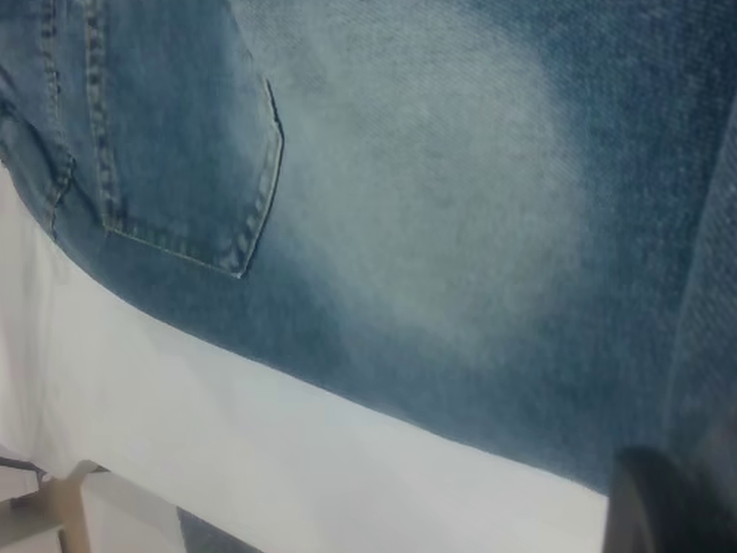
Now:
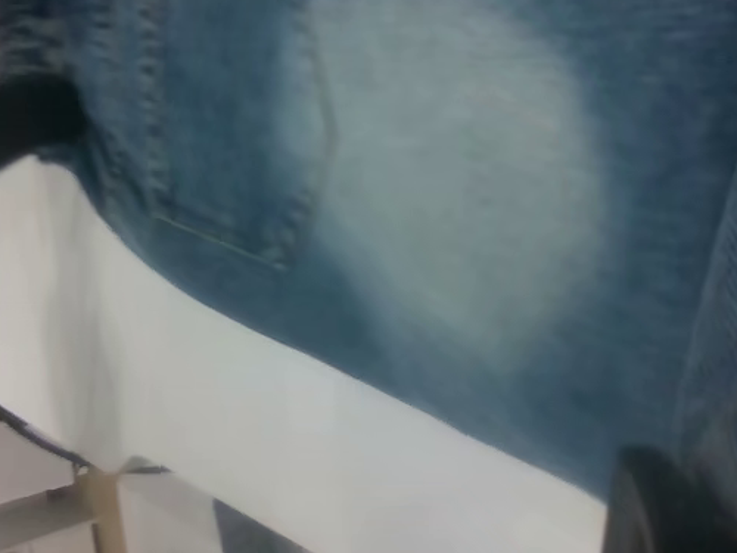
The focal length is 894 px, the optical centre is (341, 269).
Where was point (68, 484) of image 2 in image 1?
[32, 491]
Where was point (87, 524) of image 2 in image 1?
[54, 530]
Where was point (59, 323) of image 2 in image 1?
[5, 332]
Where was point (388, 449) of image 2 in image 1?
[331, 449]
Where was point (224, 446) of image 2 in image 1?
[172, 451]
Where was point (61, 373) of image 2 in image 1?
[8, 382]
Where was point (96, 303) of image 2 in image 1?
[40, 310]
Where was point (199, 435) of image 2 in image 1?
[147, 441]
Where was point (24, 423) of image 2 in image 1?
out of view
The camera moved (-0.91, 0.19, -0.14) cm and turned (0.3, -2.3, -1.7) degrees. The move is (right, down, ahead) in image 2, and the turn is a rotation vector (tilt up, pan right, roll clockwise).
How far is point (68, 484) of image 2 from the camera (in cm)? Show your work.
Same point in image 1: (32, 491)
Lens distortion: small
Without the rotation = (32, 491) rotated by (-0.3, 2.3, 1.7) degrees = (65, 484)
Parallax in x = 65 − 68 = -3 px, too small to triangulate
Estimated depth ≈ 328.5 cm
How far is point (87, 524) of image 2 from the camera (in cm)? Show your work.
Same point in image 1: (54, 530)
Lens distortion: small
Without the rotation = (54, 530) rotated by (-0.3, 2.3, 1.7) degrees = (85, 524)
Parallax in x = 85 − 87 = -2 px, too small to triangulate
Estimated depth ≈ 310.3 cm
